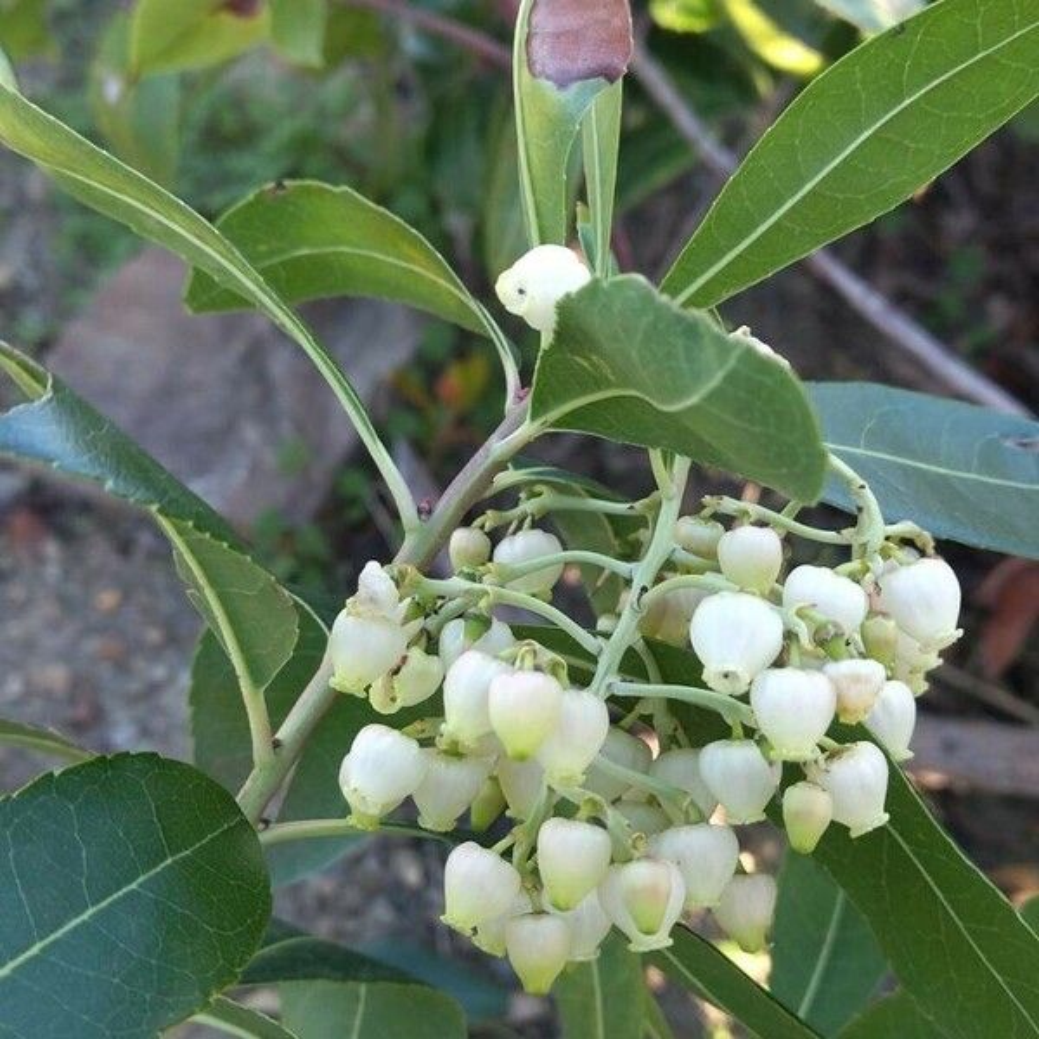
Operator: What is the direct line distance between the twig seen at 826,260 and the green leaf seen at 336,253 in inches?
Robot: 7.0 inches.
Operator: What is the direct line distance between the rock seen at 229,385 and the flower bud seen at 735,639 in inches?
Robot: 15.8 inches.
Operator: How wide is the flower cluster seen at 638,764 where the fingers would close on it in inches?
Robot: 2.1 inches.
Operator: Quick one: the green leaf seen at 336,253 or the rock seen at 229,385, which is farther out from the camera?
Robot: The rock.
